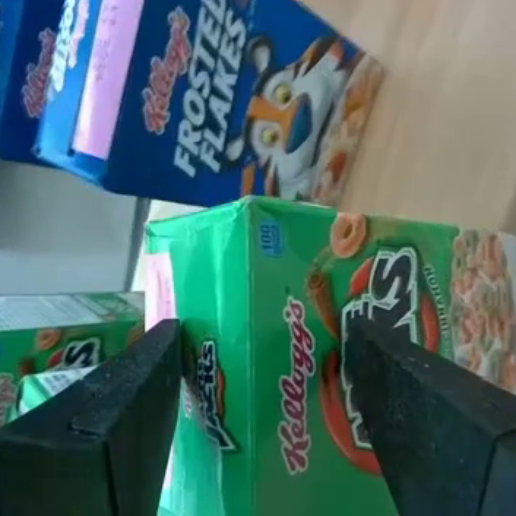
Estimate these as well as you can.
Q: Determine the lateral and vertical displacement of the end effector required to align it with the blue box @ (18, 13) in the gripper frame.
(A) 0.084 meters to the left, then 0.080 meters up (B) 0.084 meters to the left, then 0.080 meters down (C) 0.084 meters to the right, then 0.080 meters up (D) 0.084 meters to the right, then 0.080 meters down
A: (A)
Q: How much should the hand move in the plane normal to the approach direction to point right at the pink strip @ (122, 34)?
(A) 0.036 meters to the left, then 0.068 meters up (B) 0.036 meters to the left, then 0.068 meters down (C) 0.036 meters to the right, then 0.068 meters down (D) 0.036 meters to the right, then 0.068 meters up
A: (A)
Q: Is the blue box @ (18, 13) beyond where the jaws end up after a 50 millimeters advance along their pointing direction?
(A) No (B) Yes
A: (B)
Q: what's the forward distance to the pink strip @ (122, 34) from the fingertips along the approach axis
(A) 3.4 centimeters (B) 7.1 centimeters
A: (A)
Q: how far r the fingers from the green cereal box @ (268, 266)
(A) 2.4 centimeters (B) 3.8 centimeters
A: (A)
